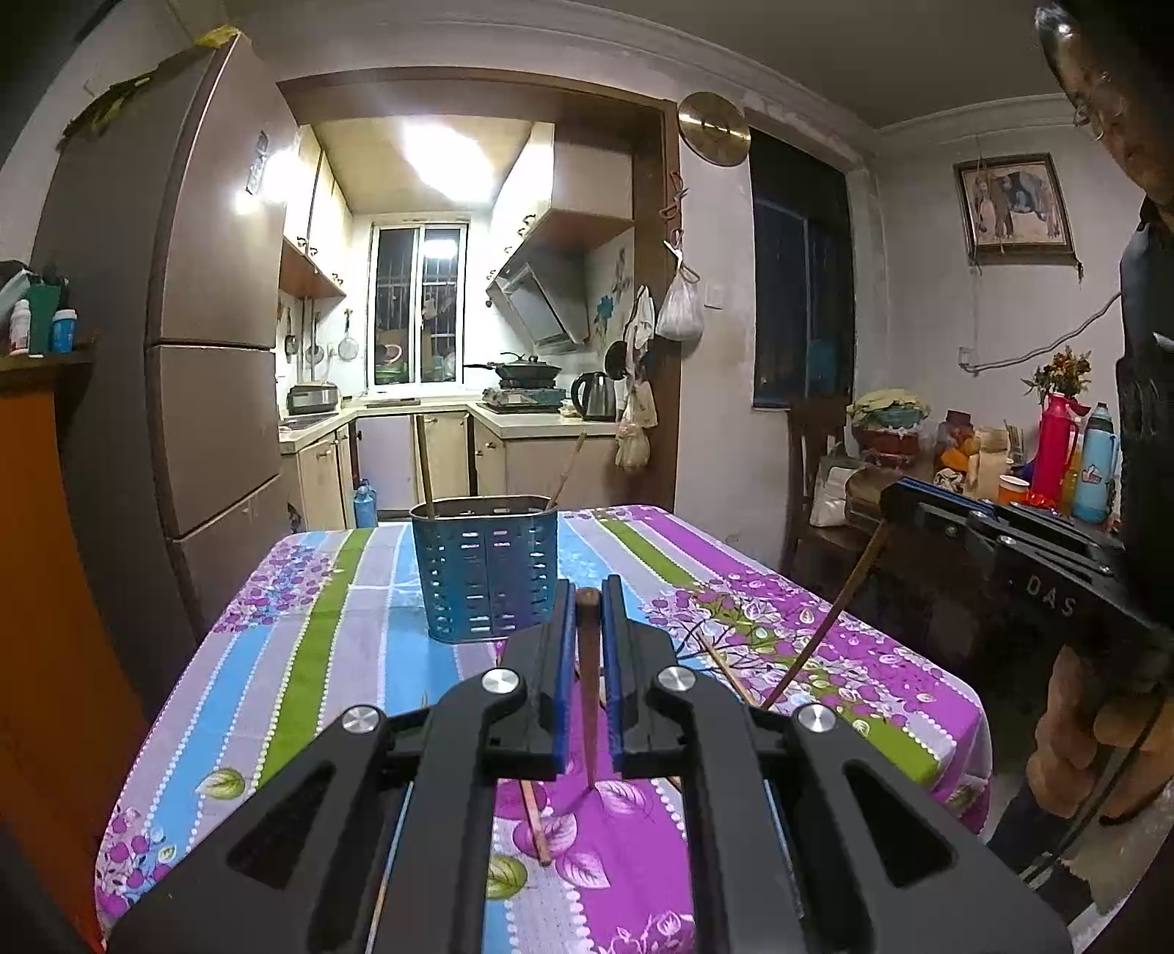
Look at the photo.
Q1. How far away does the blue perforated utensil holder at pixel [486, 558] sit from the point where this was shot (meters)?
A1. About 0.431m.

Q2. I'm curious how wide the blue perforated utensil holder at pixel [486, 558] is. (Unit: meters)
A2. About 0.143m.

